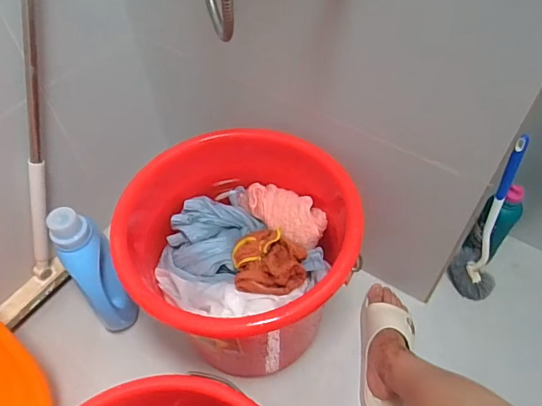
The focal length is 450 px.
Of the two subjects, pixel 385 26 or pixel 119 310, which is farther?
pixel 385 26

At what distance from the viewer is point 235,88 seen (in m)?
0.842

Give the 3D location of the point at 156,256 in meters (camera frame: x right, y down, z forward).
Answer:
(-0.186, 0.087, 0.739)

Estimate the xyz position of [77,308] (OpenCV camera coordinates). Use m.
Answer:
(-0.393, 0.216, 0.921)

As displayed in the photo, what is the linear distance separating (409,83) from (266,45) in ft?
1.475

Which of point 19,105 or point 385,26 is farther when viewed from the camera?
point 385,26

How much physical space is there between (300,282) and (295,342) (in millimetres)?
215

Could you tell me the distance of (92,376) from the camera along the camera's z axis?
86.0 centimetres

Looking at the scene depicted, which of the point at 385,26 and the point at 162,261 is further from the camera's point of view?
the point at 385,26

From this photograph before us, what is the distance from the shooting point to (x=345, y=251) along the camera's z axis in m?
0.615

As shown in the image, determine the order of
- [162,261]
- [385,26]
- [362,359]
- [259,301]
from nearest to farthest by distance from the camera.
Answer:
1. [259,301]
2. [162,261]
3. [362,359]
4. [385,26]

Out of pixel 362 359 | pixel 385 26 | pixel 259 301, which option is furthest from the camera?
pixel 385 26

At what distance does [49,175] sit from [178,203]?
0.256m

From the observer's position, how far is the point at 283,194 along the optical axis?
2.496 ft

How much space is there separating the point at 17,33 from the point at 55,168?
239 millimetres

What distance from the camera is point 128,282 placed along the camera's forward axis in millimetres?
588

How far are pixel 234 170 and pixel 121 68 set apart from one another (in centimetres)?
28.4

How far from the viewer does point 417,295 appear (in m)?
0.913

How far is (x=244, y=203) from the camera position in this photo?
799 mm

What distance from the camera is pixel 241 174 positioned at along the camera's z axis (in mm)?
790

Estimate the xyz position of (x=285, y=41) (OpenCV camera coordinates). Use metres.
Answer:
(0.025, -0.271, 0.765)

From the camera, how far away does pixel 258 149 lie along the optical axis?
2.490 feet

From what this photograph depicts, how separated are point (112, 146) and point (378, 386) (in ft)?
2.186
